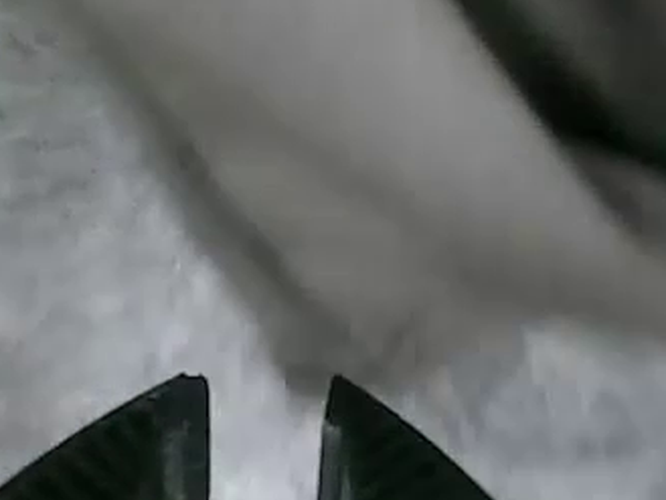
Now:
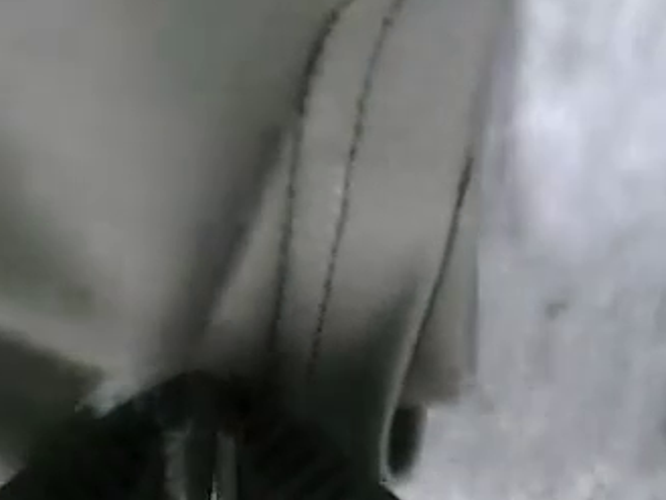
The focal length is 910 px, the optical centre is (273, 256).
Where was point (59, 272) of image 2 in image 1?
[469, 398]
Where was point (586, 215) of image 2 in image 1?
out of view
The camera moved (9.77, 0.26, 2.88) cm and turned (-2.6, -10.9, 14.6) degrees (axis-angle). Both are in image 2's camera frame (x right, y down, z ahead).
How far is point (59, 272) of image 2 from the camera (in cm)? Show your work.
Same point in image 1: (469, 398)
Lens distortion: small
With the camera's turn undone = (469, 398) rotated by (2.6, 10.9, -14.6) degrees = (684, 284)
Disparity in x = 684 - 59 = 625 px
Pixels from centre = 684 - 273 = 411 px
Depth = (focal length × move right - pixels from centre × move ahead) / disparity = (910 × 9.77 - 411 × 2.88) / 625 = (8890.7 - 1183.68) / 625 = 7707.02 / 625 = 12.3 cm
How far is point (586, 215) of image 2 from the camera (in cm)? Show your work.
Same point in image 1: out of view, so can't triangulate
Estimated depth ≈ 11.0 cm
